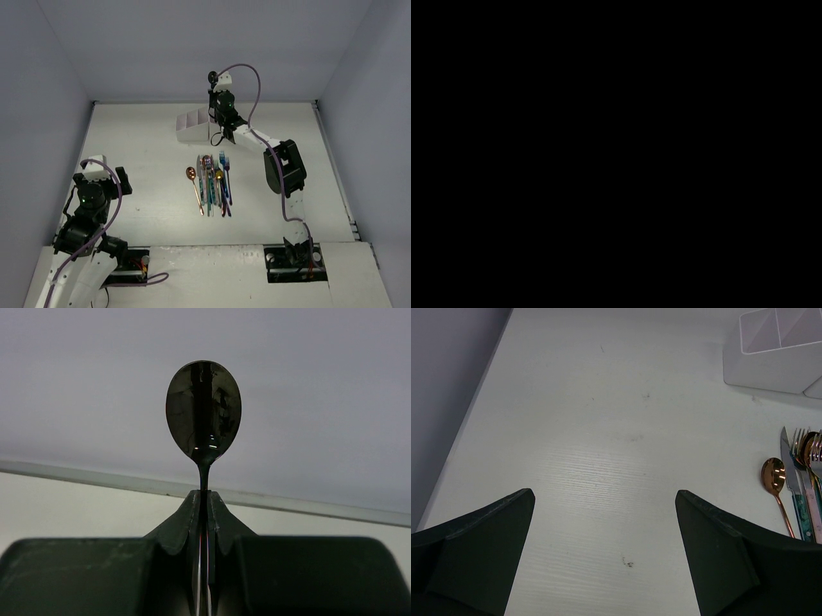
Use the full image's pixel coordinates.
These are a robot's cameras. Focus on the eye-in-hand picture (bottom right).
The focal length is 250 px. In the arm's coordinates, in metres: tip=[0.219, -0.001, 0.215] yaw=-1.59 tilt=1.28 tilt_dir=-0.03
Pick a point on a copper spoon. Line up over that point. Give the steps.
Copper spoon: pixel (772, 476)
Going straight down, the gripper lands at: (602, 537)
Error right in the picture ≈ 0.244 m
Error up in the picture ≈ 0.086 m
Picture right, in the arm's axes = (cos(yaw), sin(yaw)) = (cos(-1.59), sin(-1.59)) = (-0.019, -1.000)
Picture up, in the arm's axes = (-sin(yaw), cos(yaw)) = (1.000, -0.019)
Move = error right · picture right + error up · picture up = 0.244 · (-0.019, -1.000) + 0.086 · (1.000, -0.019) = (0.081, -0.246) m
New position = tip + move = (0.219, -0.001) + (0.081, -0.246) = (0.300, -0.247) m
Length of the move = √(0.081² + (-0.246)²) = 0.259 m
Lined up to begin with (within 0.02 m)? 0.259 ≥ 0.02, so no
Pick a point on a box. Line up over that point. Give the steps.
Box: pixel (774, 356)
Going straight down, the gripper lands at: (602, 537)
Error right in the picture ≈ 0.255 m
Error up in the picture ≈ 0.261 m
Picture right, in the arm's axes = (cos(yaw), sin(yaw)) = (cos(-1.59), sin(-1.59)) = (-0.019, -1.000)
Picture up, in the arm's axes = (-sin(yaw), cos(yaw)) = (1.000, -0.019)
Move = error right · picture right + error up · picture up = 0.255 · (-0.019, -1.000) + 0.261 · (1.000, -0.019) = (0.256, -0.260) m
New position = tip + move = (0.219, -0.001) + (0.256, -0.260) = (0.475, -0.261) m
Length of the move = √(0.256² + (-0.260)²) = 0.365 m
Lined up to begin with (within 0.02 m)? 0.365 ≥ 0.02, so no
